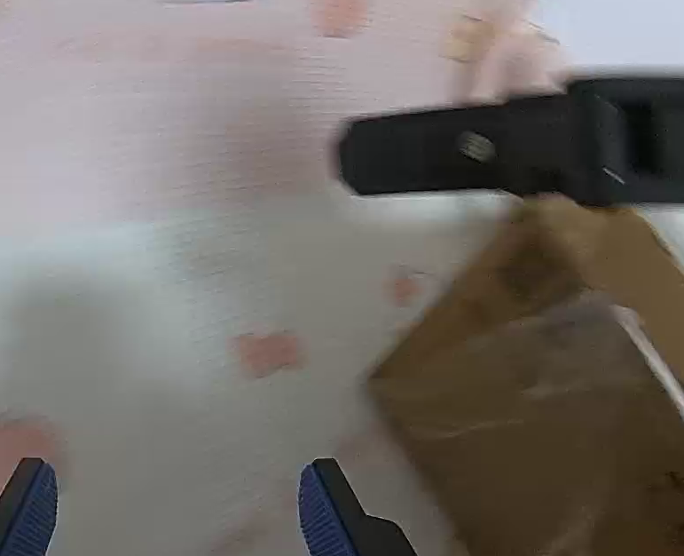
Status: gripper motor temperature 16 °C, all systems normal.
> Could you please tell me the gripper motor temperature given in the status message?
The gripper motor temperature is 16 °C.
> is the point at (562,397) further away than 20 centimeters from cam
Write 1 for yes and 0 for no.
1
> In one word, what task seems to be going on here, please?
Grasping
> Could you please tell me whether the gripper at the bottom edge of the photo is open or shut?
Open
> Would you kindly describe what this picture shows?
A blurry close view shows a brown, partly shiny packet-like item on a pale surface with reddish patches, with a black jaw-like tool above it and two blue-padded gripper fingers at the bottom edge.
